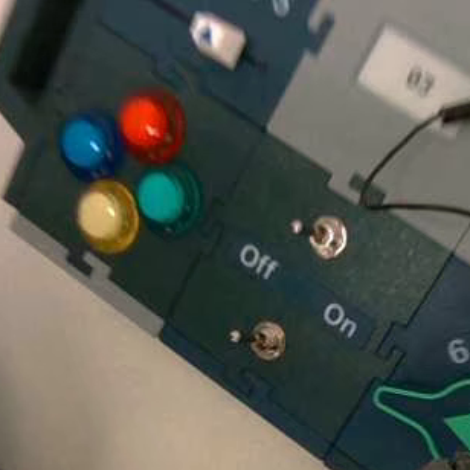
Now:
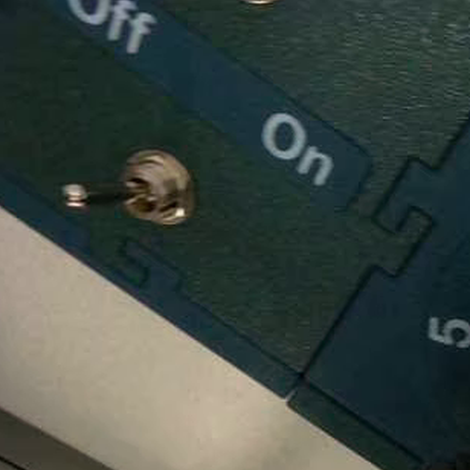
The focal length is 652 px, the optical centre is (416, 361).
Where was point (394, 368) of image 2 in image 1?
[384, 435]
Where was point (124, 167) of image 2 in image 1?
[253, 329]
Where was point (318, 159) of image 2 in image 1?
[349, 324]
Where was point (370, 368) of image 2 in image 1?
[371, 436]
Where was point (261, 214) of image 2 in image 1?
[319, 352]
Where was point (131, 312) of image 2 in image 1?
[212, 449]
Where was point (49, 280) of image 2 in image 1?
[158, 428]
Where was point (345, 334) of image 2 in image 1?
[358, 416]
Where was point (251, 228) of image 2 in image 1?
[313, 359]
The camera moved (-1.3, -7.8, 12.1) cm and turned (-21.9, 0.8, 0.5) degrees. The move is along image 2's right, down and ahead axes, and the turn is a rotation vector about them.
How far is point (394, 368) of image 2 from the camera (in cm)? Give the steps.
In image 1: (384, 435)
Lens distortion: small
Corrected for the turn = (384, 435) rotated by (21.9, -0.8, -0.5) degrees = (373, 181)
Parallax in y = 181 − 368 = -187 px
Pixels from centre = 181 − 361 = -180 px
Depth = (focal length × move down − pixels from centre × move ahead) ÷ parallax = (652 × (-7.8) − (-180) × 12.1) ÷ (-187) = (-5085.6 − (-2178)) ÷ (-187) = -2907.6 ÷ (-187) = 15.5 cm
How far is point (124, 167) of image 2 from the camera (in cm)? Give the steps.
In image 1: (253, 329)
Lens distortion: small
Corrected for the turn = (253, 329) rotated by (21.9, -0.8, -0.5) degrees = (225, 62)
Parallax in y = 62 − 167 = -105 px
Pixels from centre = 62 − 361 = -299 px
Depth = (focal length × move down − pixels from centre × move ahead) ÷ parallax = (652 × (-7.8) − (-299) × 12.1) ÷ (-105) = (-5085.6 − (-3617.9)) ÷ (-105) = -1467.7 ÷ (-105) = 14.0 cm
